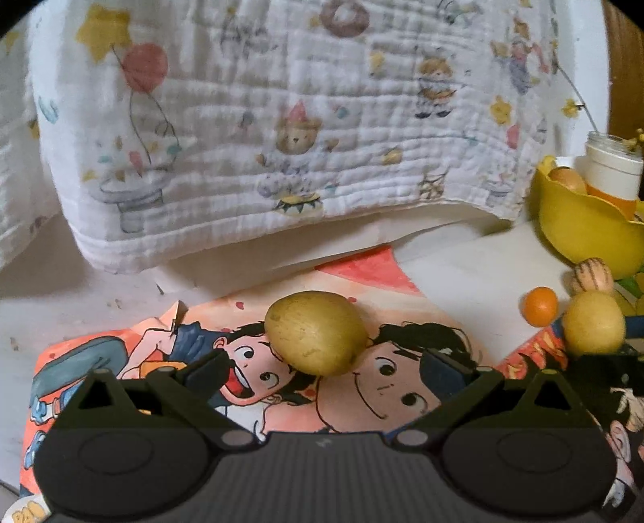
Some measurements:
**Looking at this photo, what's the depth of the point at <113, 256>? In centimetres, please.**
Somewhere near 11.9 cm.

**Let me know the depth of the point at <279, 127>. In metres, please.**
About 0.163 m.

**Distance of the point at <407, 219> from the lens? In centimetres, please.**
Around 26.7 cm.

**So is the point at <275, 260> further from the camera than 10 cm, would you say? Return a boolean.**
True

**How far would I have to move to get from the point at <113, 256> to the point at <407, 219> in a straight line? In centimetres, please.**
It comes to 23.7 cm.

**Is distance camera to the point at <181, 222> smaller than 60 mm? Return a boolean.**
False

